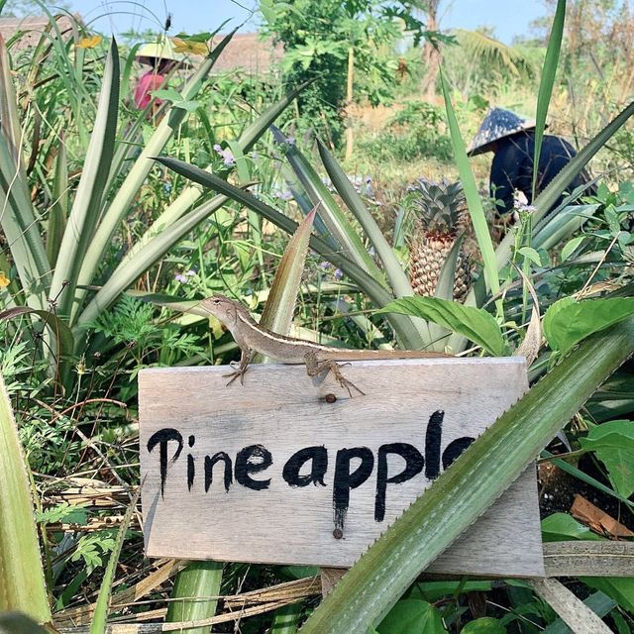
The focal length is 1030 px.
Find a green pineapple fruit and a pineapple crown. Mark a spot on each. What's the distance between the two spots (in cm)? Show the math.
Green pineapple fruit: pixel (438, 237), depth ≈ 207.8 cm
Pineapple crown: pixel (439, 203), depth ≈ 206.6 cm
Difference in the image plane ≈ 6.6 cm
Depth difference = 207.8 - 206.6 = 1.2 cm
Straight-line distance = √(difference in the image plane² + depth difference²) = √(6.6² + 1.2²) = 6.7 cm
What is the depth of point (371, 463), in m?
1.462
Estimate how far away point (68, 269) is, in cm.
200.0
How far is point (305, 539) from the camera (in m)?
1.468
